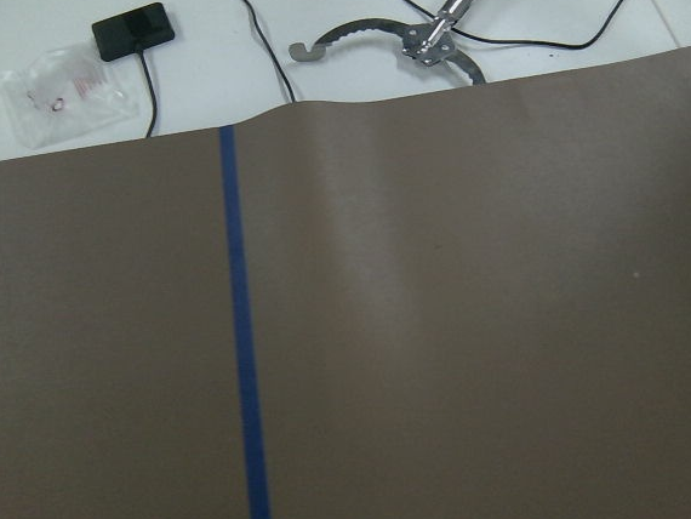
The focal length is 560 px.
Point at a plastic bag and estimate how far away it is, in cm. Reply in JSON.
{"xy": [64, 97], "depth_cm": 53.2}
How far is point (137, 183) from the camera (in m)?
0.365
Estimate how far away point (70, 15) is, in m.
0.577
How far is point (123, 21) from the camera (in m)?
0.555
